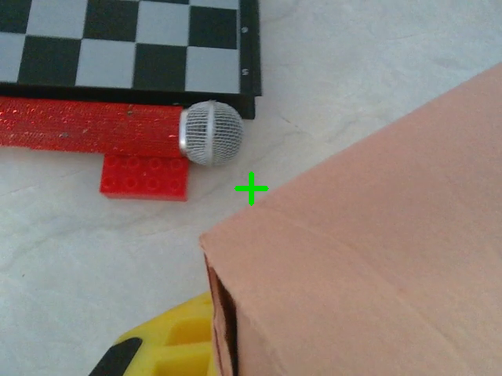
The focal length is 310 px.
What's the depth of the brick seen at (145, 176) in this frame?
23.3 centimeters
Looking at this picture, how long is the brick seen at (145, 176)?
6.4 centimeters
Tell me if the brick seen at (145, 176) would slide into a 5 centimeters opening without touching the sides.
yep
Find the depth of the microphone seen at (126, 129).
22.2 centimeters
